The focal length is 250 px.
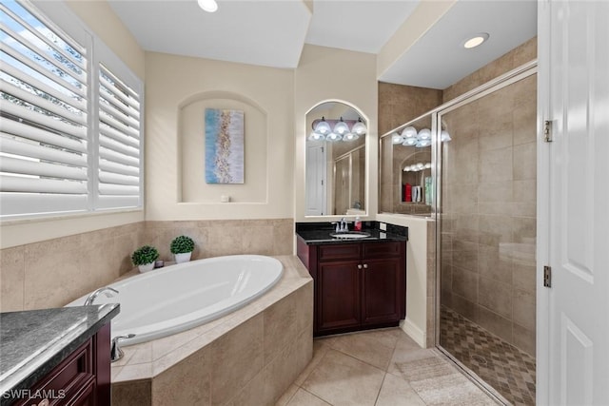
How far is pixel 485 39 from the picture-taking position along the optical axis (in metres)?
2.07

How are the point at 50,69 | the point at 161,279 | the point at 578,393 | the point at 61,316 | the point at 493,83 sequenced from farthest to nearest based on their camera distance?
1. the point at 161,279
2. the point at 493,83
3. the point at 50,69
4. the point at 578,393
5. the point at 61,316

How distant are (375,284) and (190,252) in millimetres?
1731

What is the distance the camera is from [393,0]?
6.81ft

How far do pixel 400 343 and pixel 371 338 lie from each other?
23 centimetres

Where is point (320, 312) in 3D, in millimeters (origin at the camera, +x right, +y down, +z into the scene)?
(131, 912, 2082)

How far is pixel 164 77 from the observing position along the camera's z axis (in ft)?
7.93

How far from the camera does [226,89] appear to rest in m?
2.54

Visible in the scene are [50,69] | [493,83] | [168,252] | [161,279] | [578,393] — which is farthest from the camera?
[168,252]

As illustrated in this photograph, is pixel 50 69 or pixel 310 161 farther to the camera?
pixel 310 161

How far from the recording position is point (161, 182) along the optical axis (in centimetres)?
243

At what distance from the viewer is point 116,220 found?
197 cm

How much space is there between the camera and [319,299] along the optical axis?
2.08 metres

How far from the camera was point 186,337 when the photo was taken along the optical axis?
1.14 m

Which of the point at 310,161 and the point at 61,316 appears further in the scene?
the point at 310,161

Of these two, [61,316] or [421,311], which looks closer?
[61,316]

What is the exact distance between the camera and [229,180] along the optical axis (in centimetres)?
263

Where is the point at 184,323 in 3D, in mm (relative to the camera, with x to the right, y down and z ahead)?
(-577, 580, 1198)

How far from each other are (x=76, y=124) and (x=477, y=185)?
9.62ft

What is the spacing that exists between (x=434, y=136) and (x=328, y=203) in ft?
3.88

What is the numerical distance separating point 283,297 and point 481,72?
286 centimetres

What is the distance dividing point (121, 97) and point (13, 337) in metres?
2.02

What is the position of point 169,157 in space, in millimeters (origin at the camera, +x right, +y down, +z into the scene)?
(-1313, -445, 2436)
